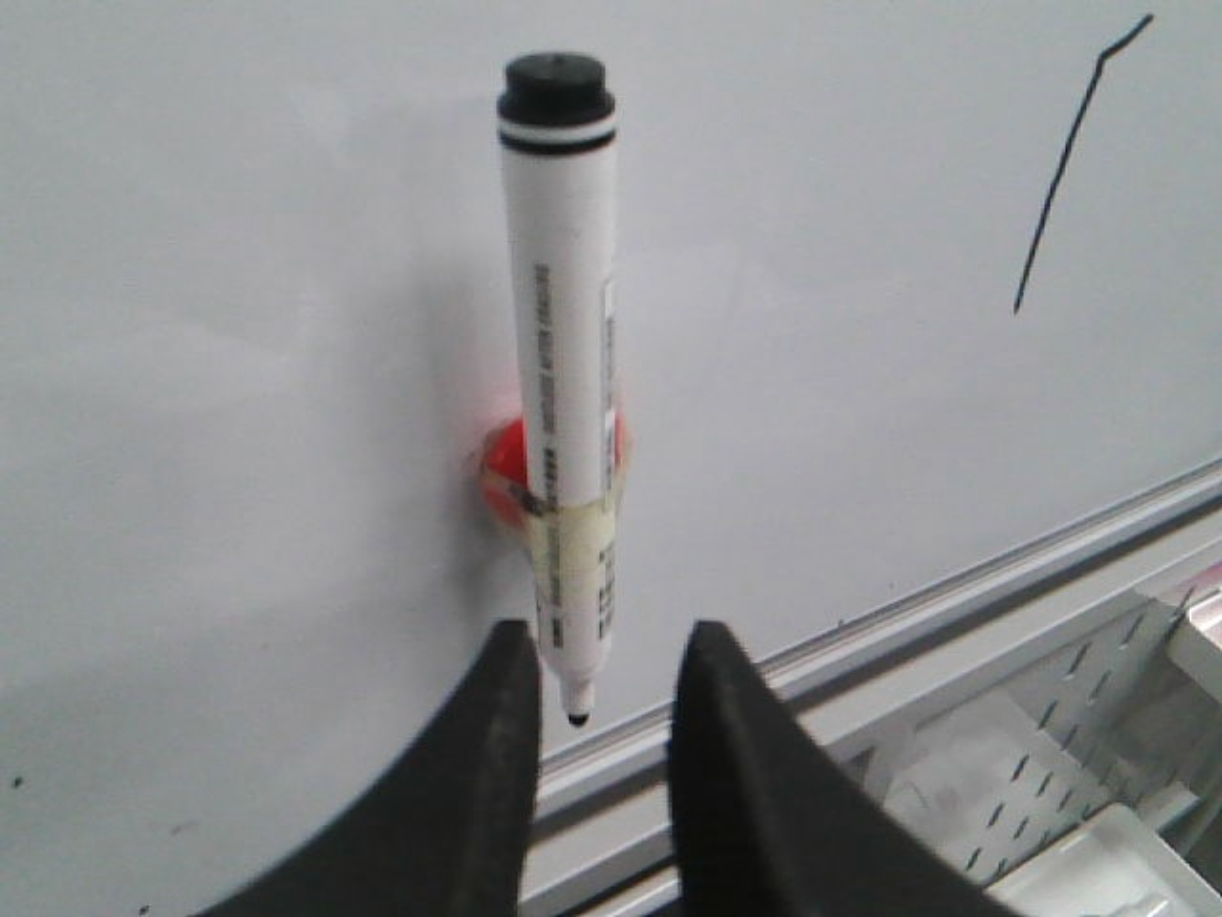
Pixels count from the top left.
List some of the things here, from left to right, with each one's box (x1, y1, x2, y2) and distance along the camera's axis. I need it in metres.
1. whiteboard: [0, 0, 1222, 917]; 0.214 m
2. white marker: [498, 53, 617, 726]; 0.121 m

